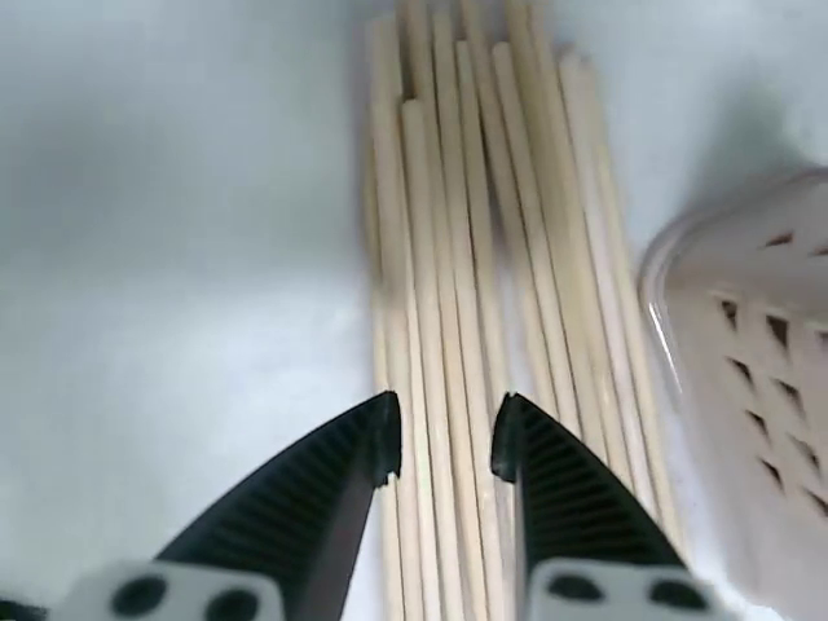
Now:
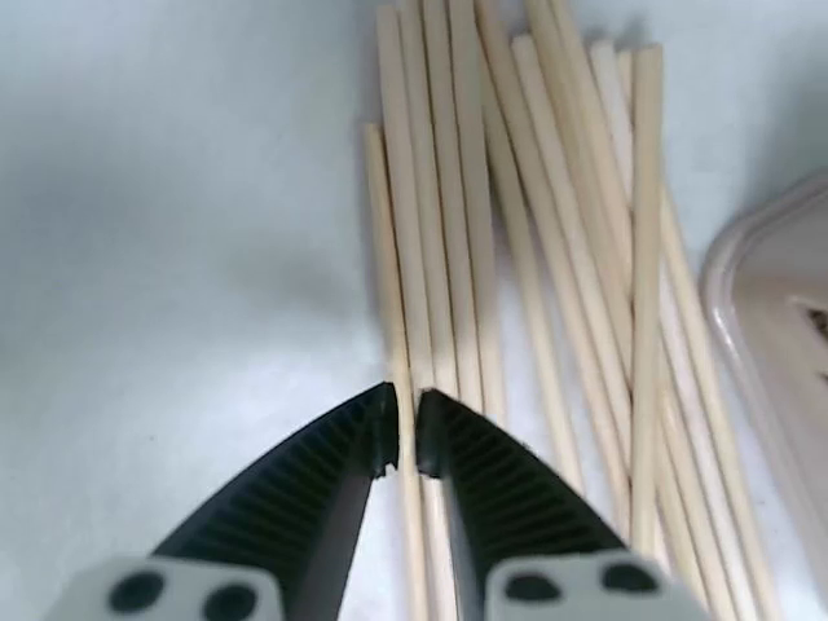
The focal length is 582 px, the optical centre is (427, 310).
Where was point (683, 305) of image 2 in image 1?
[624, 297]
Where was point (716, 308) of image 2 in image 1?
[651, 303]
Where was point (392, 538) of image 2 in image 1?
hidden
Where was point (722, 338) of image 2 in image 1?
[656, 331]
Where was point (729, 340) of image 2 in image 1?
[661, 334]
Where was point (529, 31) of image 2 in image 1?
[506, 39]
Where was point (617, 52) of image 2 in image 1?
[582, 66]
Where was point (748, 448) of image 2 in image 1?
[672, 430]
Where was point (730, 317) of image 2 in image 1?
[663, 312]
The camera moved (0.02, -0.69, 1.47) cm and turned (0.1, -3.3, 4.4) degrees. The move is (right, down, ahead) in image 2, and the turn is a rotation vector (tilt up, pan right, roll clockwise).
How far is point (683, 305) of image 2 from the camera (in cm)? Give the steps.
In image 1: (624, 297)
Lens distortion: small
With the camera's turn undone = (624, 297) rotated by (-0.1, 3.3, -4.4) degrees = (661, 281)
Parallax in y = 281 - 305 = -24 px
Pixels from centre = 281 - 310 = -29 px
Depth = (focal length · move down - pixels from centre · move ahead) / parallax = (582 · (-0.69) - (-29) · 1.47) / (-24) = (-401.58 - (-42.63)) / (-24) = -358.95 / (-24) = 15.0 cm
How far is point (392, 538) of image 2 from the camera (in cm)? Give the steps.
In image 1: hidden, so can't triangulate
Depth ≈ 15.4 cm
